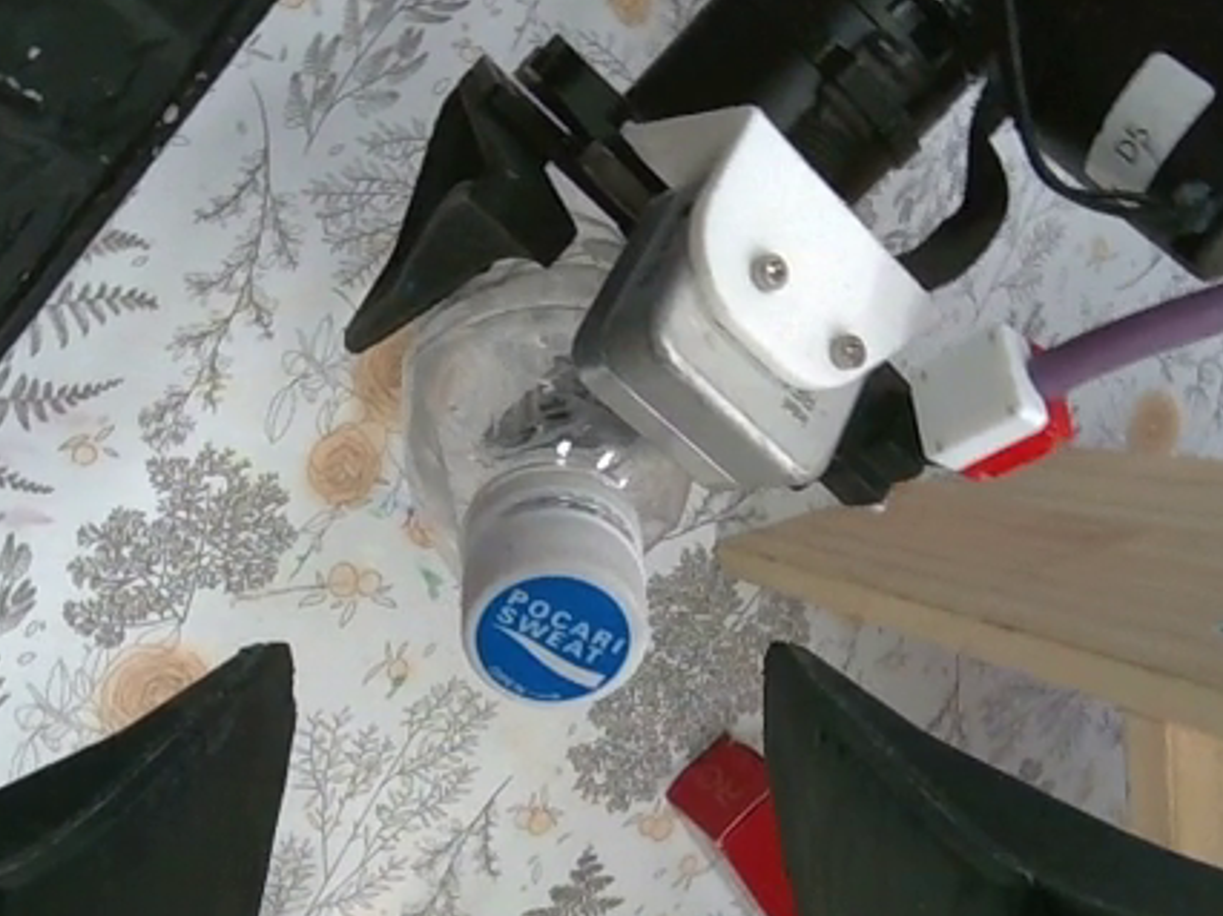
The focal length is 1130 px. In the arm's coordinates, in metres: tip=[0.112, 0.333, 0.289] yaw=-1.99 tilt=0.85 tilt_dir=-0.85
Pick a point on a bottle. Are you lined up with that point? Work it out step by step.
Bottle: at (544, 498)
Spot straight below the gripper: (195, 462)
Offset right in the image: about 0.020 m
Offset up in the image: about 0.013 m, after correcting for the viewing angle (in raw pixels, the point is below the landing spot)
Image right, in the arm's axes = (cos(yaw), sin(yaw)) = (cos(-1.99), sin(-1.99)) = (-0.407, -0.913)
Image up, in the arm's axes = (-sin(yaw), cos(yaw)) = (0.913, -0.407)
Move = offset right * image right + offset up * image up = 0.020 * (-0.407, -0.913) + 0.013 * (0.913, -0.407) = (0.004, -0.024) m
Goal = tip + move = (0.112, 0.333) + (0.004, -0.024) = (0.116, 0.309) m
Length of the move = sqrt(0.004^2 + (-0.024)^2) = 0.024 m
Lined up (within 0.02 m)? 0.024 >= 0.02, so no
